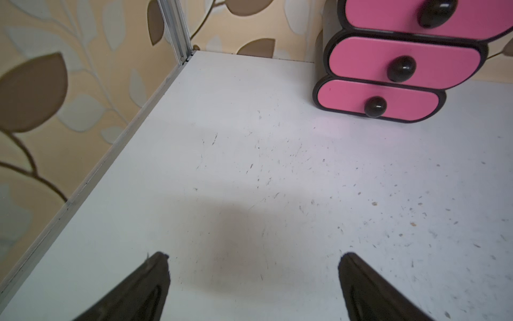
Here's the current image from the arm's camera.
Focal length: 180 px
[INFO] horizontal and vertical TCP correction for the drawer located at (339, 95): Right: 5.4 in; up: 1.7 in.
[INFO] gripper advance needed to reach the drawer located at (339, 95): 9.7 in.
